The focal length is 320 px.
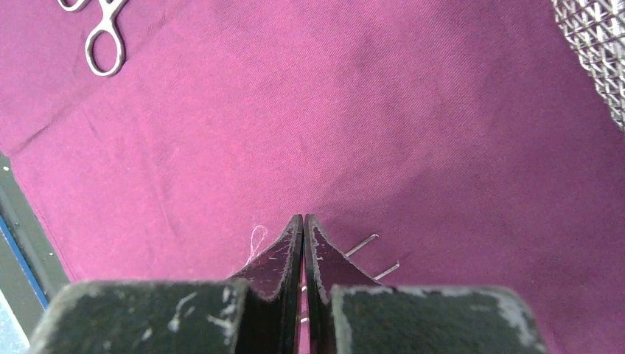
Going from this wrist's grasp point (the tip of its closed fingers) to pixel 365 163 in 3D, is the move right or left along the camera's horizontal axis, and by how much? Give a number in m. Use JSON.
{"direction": "right", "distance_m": 0.028}

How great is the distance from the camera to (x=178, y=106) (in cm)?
17.7

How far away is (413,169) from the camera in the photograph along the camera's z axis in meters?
0.136

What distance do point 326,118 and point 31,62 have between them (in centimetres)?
21.6

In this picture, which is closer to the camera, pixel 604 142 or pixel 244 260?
pixel 604 142

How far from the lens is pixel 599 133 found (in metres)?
0.109

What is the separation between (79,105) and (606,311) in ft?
0.965

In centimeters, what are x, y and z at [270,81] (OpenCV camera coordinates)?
(-2.0, -4.7, 15.3)

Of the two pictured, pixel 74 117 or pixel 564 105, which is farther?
pixel 74 117

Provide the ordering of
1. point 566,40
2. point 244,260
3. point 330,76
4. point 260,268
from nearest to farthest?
point 260,268, point 566,40, point 330,76, point 244,260

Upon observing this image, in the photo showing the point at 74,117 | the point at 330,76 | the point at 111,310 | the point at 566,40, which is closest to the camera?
the point at 111,310

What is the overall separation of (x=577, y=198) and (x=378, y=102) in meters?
0.082

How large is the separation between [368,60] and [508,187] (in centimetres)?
7.6

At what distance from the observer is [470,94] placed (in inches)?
4.79

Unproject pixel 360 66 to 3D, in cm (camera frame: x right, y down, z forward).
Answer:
(2.0, -4.8, 13.6)

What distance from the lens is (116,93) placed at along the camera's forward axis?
0.191 metres

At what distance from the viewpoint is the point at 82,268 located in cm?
24.4

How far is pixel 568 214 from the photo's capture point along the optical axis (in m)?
0.118

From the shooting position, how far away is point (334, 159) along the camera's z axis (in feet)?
0.489

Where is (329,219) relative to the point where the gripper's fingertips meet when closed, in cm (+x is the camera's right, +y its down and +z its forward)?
(1.2, -0.1, 0.8)

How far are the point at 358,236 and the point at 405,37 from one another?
89 millimetres

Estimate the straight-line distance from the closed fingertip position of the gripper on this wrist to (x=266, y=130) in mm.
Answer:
50

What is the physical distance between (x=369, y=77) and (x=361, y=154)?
0.033 meters

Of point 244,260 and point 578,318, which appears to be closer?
point 578,318

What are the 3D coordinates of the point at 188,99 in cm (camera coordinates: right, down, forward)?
(-6.8, -4.4, 17.3)

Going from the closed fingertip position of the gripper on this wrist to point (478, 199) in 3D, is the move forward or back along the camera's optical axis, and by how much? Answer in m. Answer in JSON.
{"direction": "back", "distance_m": 0.020}

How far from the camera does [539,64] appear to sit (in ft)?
0.368
